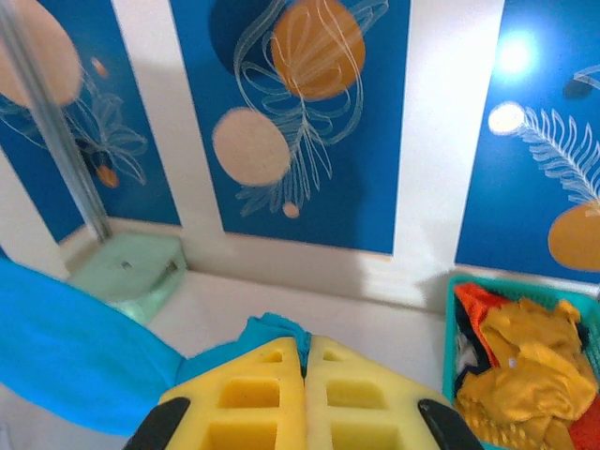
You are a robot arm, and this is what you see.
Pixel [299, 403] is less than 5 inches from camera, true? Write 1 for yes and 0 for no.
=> 1
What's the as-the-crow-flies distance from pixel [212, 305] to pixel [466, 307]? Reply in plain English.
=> The segment joining pixel [212, 305] and pixel [466, 307] has a length of 22.4 inches.
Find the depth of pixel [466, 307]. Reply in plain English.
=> The estimated depth of pixel [466, 307] from the camera is 27.3 inches.
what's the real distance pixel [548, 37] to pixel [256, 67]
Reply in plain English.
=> The 3D distance between pixel [548, 37] and pixel [256, 67] comes to 17.8 inches.
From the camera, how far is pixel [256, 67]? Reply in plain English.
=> Pixel [256, 67] is at a depth of 26.1 inches.
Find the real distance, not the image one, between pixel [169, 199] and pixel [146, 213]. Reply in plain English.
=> The distance of pixel [169, 199] from pixel [146, 213] is about 4.0 inches.
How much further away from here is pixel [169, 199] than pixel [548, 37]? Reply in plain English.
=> Pixel [169, 199] is farther from the camera than pixel [548, 37] by 16.5 inches.
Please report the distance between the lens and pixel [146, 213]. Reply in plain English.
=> The scene depth at pixel [146, 213] is 38.5 inches.
